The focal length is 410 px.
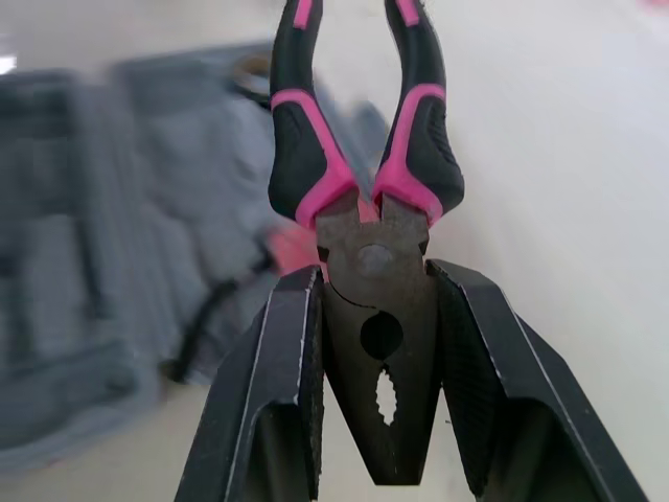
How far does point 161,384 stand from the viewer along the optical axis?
15.7 cm

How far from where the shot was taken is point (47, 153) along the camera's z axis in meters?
0.207

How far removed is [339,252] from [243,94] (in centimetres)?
18.8

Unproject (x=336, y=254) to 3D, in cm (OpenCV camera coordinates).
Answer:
(0.0, 0.1, 9.1)

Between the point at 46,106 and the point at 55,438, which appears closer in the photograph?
the point at 55,438

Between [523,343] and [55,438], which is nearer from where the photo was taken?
[523,343]

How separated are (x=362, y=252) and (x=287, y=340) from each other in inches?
1.23

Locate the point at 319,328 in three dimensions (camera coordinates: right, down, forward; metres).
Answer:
(-0.003, 0.015, 0.078)

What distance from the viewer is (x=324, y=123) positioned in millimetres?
107

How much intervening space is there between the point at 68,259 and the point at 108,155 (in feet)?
0.186

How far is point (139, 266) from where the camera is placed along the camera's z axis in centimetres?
17.4

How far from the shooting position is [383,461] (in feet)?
0.252

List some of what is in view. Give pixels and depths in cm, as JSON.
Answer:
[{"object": "pliers", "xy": [374, 261], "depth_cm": 8.8}]

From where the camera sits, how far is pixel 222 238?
199mm

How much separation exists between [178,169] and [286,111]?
131 millimetres

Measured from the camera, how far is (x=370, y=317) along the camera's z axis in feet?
0.273

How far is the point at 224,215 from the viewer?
0.206 m

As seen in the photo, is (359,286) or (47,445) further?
(47,445)
